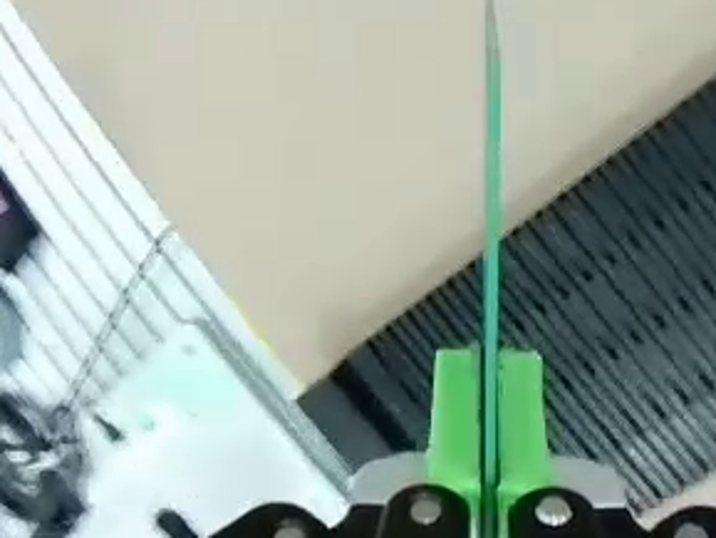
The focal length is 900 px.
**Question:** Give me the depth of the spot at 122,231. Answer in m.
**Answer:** 0.740 metres

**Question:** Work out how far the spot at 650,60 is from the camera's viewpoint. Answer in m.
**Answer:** 0.431 metres

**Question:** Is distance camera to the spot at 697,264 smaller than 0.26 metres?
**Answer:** Nope

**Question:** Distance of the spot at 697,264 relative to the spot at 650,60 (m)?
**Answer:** 0.108 metres

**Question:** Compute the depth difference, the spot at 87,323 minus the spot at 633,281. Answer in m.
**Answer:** 0.336 metres

